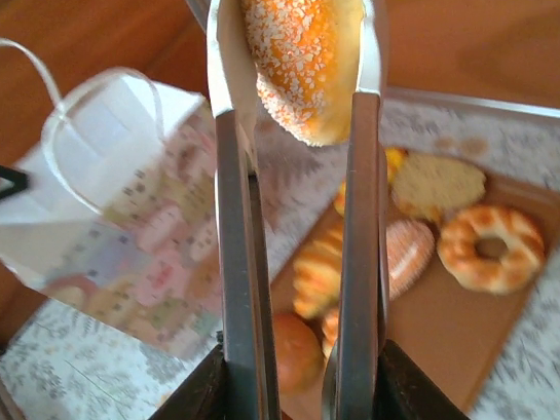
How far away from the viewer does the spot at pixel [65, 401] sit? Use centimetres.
56.0 centimetres
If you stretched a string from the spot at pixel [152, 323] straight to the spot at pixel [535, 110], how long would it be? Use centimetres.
55.9 centimetres
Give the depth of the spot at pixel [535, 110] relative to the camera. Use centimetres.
53.7 centimetres
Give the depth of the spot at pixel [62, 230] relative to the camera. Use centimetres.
37.3 centimetres
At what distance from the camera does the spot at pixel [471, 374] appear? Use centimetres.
37.8 centimetres
